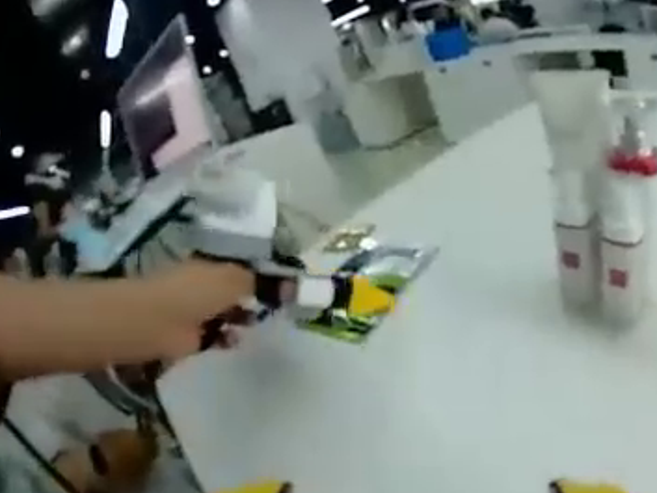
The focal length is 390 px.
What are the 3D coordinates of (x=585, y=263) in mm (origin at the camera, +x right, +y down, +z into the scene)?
(182, 6, 237)

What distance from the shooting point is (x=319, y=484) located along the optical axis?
244mm

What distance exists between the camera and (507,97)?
7.564 ft

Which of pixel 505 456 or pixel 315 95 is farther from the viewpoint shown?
pixel 315 95

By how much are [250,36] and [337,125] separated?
157.1 cm

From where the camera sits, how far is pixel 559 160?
0.789 ft

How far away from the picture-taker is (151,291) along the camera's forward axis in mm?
258

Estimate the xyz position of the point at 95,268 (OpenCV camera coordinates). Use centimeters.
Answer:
(-32.7, 1.5, 47.3)

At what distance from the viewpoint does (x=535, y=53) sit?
2035 millimetres

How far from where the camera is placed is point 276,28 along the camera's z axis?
3997 mm

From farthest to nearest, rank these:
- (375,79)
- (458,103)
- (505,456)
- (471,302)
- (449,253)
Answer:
(375,79), (458,103), (449,253), (471,302), (505,456)

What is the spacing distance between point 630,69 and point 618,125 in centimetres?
212.3

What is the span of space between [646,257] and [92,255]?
72.7 centimetres

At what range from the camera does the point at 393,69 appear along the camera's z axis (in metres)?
3.116

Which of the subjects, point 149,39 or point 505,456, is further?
point 149,39

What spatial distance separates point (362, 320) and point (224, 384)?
17.1 centimetres

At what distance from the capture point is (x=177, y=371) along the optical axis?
1.569 ft
